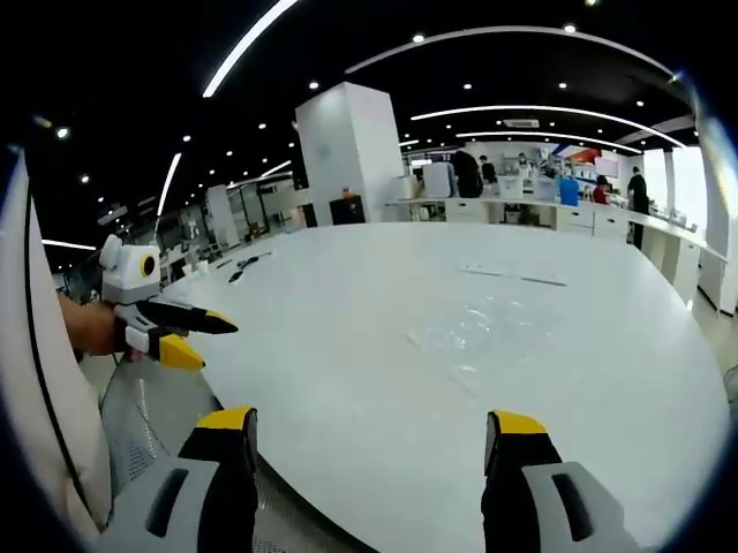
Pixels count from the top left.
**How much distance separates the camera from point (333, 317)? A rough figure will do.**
19 in, roughly.

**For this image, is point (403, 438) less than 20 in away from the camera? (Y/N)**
Y.

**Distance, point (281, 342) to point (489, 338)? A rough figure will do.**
I get 14 in.

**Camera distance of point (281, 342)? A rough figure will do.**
It's about 17 in away.

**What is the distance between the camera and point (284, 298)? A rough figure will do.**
Depth: 24 in.

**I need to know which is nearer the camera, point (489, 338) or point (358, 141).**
Point (489, 338) is the nearer one.

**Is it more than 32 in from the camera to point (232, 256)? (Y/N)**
Y.

